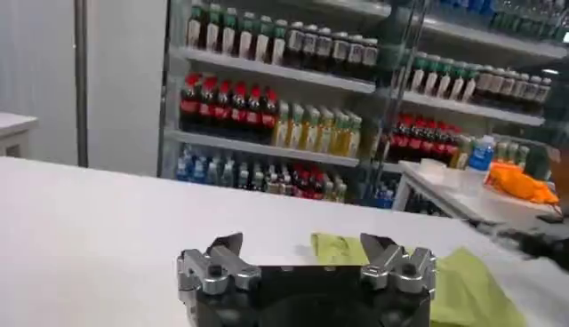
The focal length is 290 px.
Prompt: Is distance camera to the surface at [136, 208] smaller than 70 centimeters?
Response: Yes

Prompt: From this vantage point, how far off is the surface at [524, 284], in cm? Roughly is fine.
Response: 51 centimeters

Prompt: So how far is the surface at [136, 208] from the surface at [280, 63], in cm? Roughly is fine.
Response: 98 centimeters

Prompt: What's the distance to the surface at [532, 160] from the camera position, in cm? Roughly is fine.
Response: 164 centimeters

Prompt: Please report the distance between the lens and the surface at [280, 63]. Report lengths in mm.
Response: 1300 millimeters

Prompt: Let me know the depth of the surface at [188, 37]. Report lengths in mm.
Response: 1231 millimeters

